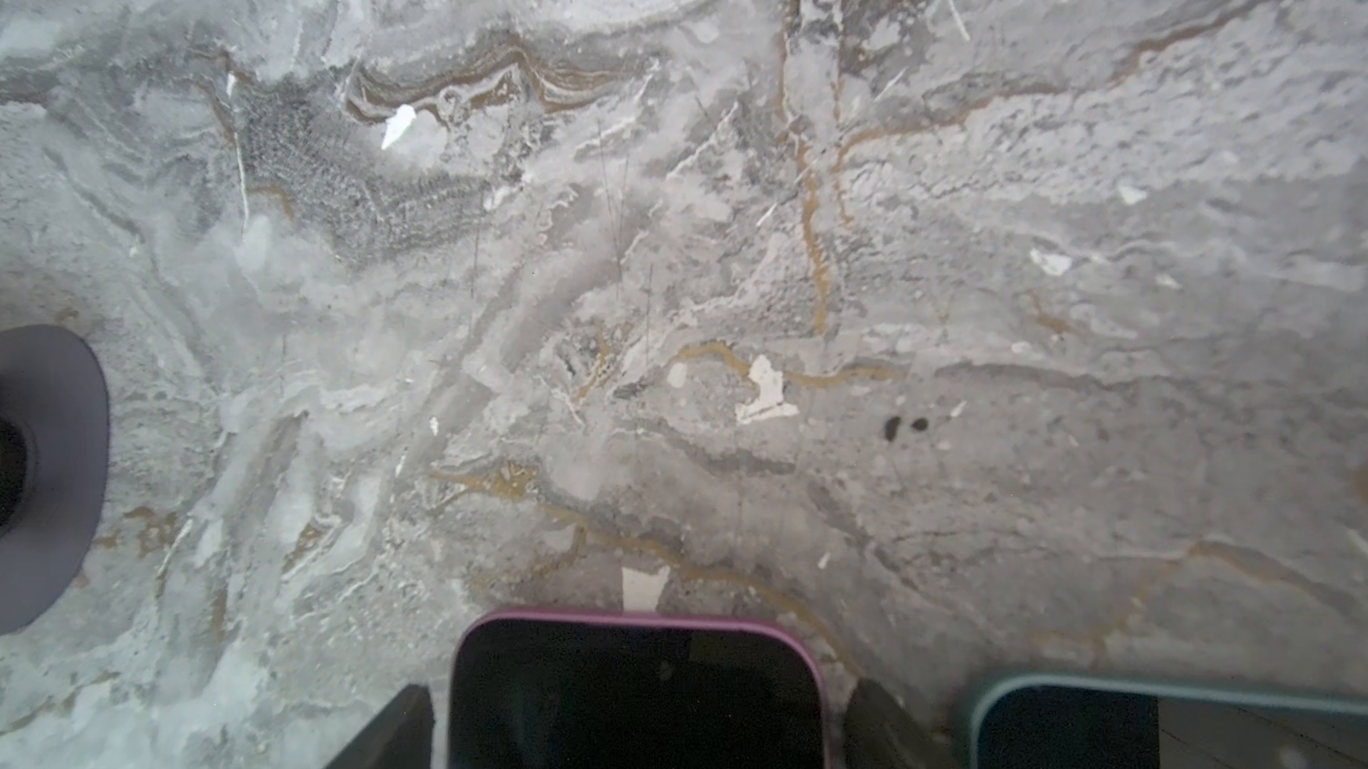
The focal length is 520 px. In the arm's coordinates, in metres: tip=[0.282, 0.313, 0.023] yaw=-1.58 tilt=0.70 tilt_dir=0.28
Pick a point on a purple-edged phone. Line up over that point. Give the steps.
Purple-edged phone: at (637, 765)
Where the gripper would land: (634, 706)
Gap right in the image ~ 0.000 m
Gap up in the image ~ -0.009 m
Image right, in the arm's axes = (cos(yaw), sin(yaw)) = (cos(-1.58), sin(-1.58)) = (-0.009, -1.000)
Image up, in the arm's axes = (-sin(yaw), cos(yaw)) = (1.000, -0.009)
Move = gap right * image right + gap up * image up = 0.000 * (-0.009, -1.000) + (-0.009) * (1.000, -0.009) = (-0.009, 0.000) m
Goal = tip + move = (0.282, 0.313) + (-0.009, 0.000) = (0.273, 0.313) m
Distance to move = sqrt((-0.009)**2 + 0.000**2) = 0.009 m
Lined up already (within 0.02 m)? 0.009 < 0.02, so yes
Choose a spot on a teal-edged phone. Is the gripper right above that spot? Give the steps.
Teal-edged phone: at (1142, 765)
Where the gripper would land: (634, 706)
Gap right in the image ~ 0.080 m
Gap up in the image ~ -0.003 m
Image right, in the arm's axes = (cos(yaw), sin(yaw)) = (cos(-1.58), sin(-1.58)) = (-0.009, -1.000)
Image up, in the arm's axes = (-sin(yaw), cos(yaw)) = (1.000, -0.009)
Move = gap right * image right + gap up * image up = 0.080 * (-0.009, -1.000) + (-0.003) * (1.000, -0.009) = (-0.004, -0.080) m
Goal = tip + move = (0.282, 0.313) + (-0.004, -0.080) = (0.278, 0.233) m
Distance to move = sqrt((-0.004)**2 + (-0.080)**2) = 0.080 m
Lined up (within 0.02 m)? 0.080 >= 0.02, so no
